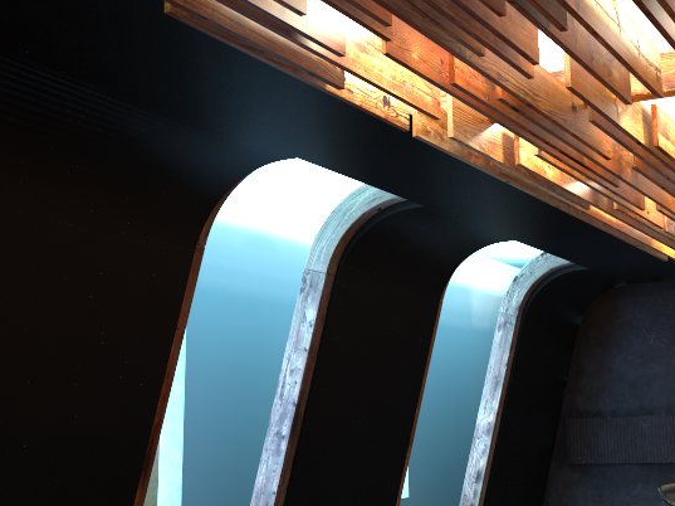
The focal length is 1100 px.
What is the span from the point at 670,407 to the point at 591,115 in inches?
269

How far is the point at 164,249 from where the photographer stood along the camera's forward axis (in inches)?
229

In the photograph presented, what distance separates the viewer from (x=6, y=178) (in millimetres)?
4860

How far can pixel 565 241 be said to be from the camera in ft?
27.4

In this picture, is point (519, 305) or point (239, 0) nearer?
point (239, 0)

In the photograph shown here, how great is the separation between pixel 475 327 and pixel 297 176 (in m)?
4.27

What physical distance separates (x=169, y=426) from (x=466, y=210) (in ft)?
8.33

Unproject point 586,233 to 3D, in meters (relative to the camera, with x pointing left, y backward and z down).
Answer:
(-1.83, -8.03, -0.14)

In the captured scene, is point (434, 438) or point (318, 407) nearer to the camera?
point (318, 407)

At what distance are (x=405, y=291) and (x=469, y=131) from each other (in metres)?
3.15

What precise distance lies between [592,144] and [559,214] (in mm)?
2295

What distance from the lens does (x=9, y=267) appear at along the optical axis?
499 cm

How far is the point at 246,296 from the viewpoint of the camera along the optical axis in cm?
847

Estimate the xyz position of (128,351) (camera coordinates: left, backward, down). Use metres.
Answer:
(1.05, -5.74, 0.49)

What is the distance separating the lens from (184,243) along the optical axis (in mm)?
5933

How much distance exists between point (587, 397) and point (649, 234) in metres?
4.18

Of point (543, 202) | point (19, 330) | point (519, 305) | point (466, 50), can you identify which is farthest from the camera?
point (519, 305)

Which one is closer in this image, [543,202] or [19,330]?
[19,330]

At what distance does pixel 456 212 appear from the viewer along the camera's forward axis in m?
7.20

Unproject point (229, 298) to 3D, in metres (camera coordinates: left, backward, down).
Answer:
(0.79, -8.28, 0.33)

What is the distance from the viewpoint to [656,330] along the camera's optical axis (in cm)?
1096

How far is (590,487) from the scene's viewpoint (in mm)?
11115

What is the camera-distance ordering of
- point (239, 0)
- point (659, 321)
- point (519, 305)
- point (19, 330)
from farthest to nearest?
point (659, 321) > point (519, 305) > point (19, 330) > point (239, 0)
